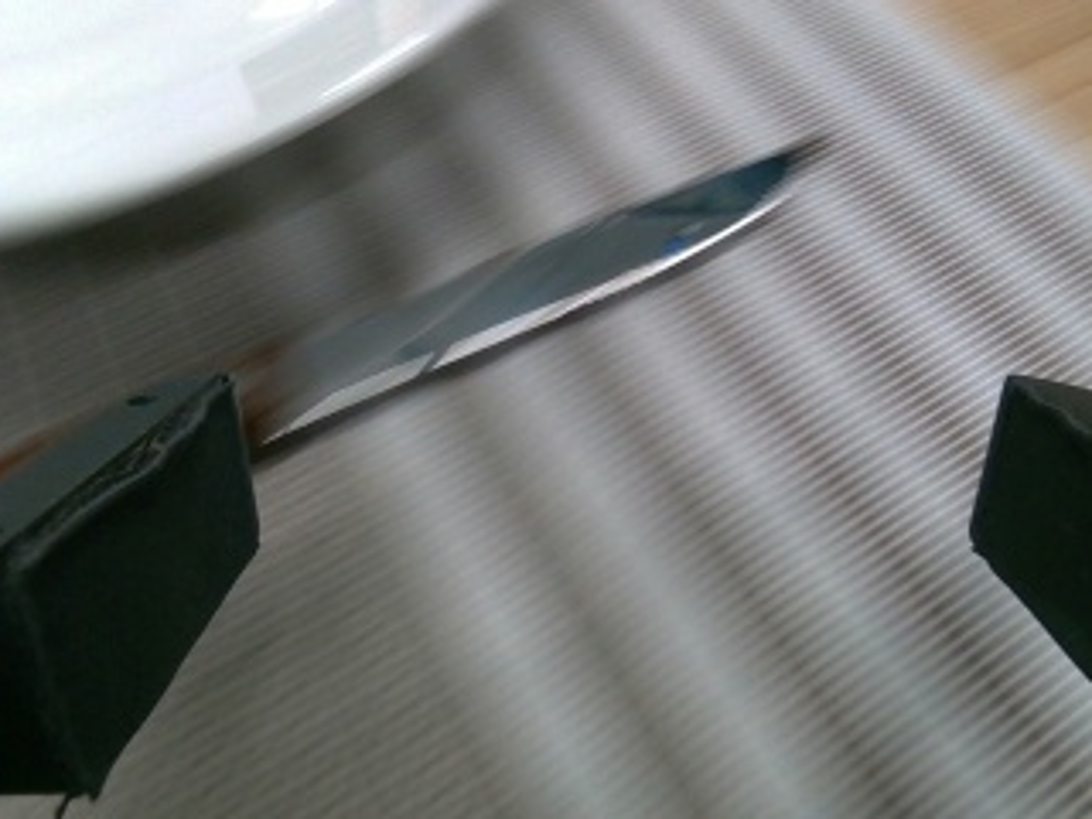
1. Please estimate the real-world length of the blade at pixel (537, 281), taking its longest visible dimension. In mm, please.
108 mm
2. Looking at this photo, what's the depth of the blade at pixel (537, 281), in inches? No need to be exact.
5 in
